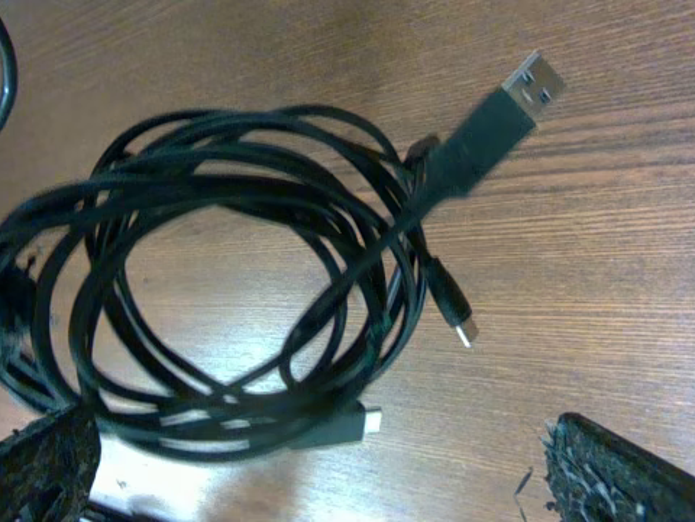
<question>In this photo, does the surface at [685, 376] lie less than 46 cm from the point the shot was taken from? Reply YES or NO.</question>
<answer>YES.</answer>
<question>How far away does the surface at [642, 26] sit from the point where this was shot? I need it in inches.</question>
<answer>8.7</answer>
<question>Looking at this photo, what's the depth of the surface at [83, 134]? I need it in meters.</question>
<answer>0.435</answer>
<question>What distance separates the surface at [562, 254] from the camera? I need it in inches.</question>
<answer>10.1</answer>
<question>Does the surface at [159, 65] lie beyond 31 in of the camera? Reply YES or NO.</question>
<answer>NO.</answer>
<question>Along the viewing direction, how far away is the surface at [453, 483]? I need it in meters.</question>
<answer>0.316</answer>
